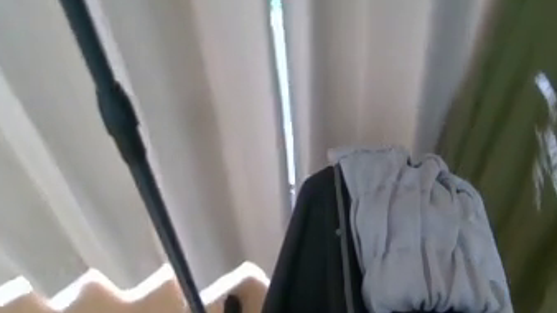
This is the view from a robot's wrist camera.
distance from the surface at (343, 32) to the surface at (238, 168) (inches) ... 13.5
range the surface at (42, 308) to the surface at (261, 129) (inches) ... 31.3
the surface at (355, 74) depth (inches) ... 33.0
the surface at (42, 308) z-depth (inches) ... 51.7
